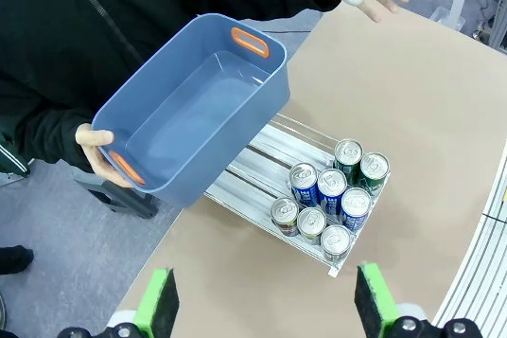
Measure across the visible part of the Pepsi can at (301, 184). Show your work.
Real size ≈ 4.3 cm
Endpoints: (291, 185), (316, 184)
Size in the image = √((316 - 291)² + (185 - 184)²) = 25 px
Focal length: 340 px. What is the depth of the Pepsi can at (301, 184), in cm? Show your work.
Depth = focal length × real size / size in the image = 340 × 4.3 / 25 = 58.5 cm
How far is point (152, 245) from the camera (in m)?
1.705
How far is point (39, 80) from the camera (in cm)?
51.7
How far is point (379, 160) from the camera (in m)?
0.584
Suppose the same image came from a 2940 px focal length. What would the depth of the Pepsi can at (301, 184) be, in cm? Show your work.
Depth = focal length × real size / size in the image = 2940 × 4.3 / 25 = 505.7 cm
